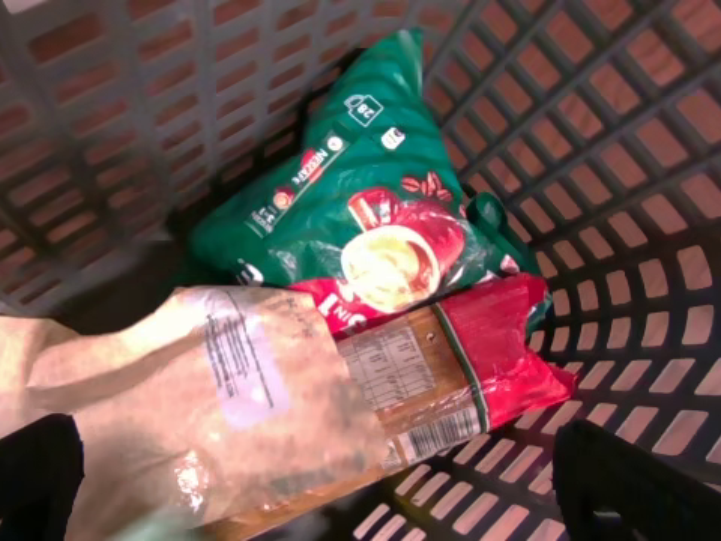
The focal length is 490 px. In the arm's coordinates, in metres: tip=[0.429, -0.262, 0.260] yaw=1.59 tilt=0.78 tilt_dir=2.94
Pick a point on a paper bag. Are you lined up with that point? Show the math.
Paper bag: at (177, 406)
Where the gripper would land if lowered vertically: (248, 430)
Offset right in the image: about -0.033 m
Offset up in the image: about 0.011 m
Image right, in the arm's axes = (cos(yaw), sin(yaw)) = (cos(1.59), sin(1.59)) = (-0.019, 1.000)
Image up, in the arm's axes = (-sin(yaw), cos(yaw)) = (-1.000, -0.019)
Move = offset right * image right + offset up * image up = -0.033 * (-0.019, 1.000) + 0.011 * (-1.000, -0.019) = (-0.010, -0.033) m
Target = tip + move = (0.429, -0.262) + (-0.010, -0.033) = (0.419, -0.295) m
Length of the move = sqrt((-0.010)^2 + (-0.033)^2) = 0.034 m
Lined up (within 0.02 m)? 0.034 >= 0.02, so no
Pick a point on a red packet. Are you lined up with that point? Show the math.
Red packet: at (463, 361)
Where the gripper would land if lowered vertically: (248, 430)
Offset right in the image: about 0.108 m
Offset up in the image: about 0.034 m
Image right, in the arm's axes = (cos(yaw), sin(yaw)) = (cos(1.59), sin(1.59)) = (-0.019, 1.000)
Image up, in the arm's axes = (-sin(yaw), cos(yaw)) = (-1.000, -0.019)
Move = offset right * image right + offset up * image up = 0.108 * (-0.019, 1.000) + 0.034 * (-1.000, -0.019) = (-0.036, 0.107) m
Target = tip + move = (0.429, -0.262) + (-0.036, 0.107) = (0.393, -0.155) m
Length of the move = sqrt((-0.036)^2 + 0.107^2) = 0.113 m
Lined up (within 0.02 m)? 0.113 >= 0.02, so no
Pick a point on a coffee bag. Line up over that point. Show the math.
Coffee bag: at (356, 196)
Where the gripper would land if lowered vertically: (248, 430)
Offset right in the image: about 0.050 m
Offset up in the image: about 0.117 m
Image right, in the arm's axes = (cos(yaw), sin(yaw)) = (cos(1.59), sin(1.59)) = (-0.019, 1.000)
Image up, in the arm's axes = (-sin(yaw), cos(yaw)) = (-1.000, -0.019)
Move = offset right * image right + offset up * image up = 0.050 * (-0.019, 1.000) + 0.117 * (-1.000, -0.019) = (-0.118, 0.048) m
Target = tip + move = (0.429, -0.262) + (-0.118, 0.048) = (0.311, -0.214) m
Length of the move = sqrt((-0.118)^2 + 0.048^2) = 0.127 m
Lined up to begin with (within 0.02 m)? 0.127 >= 0.02, so no
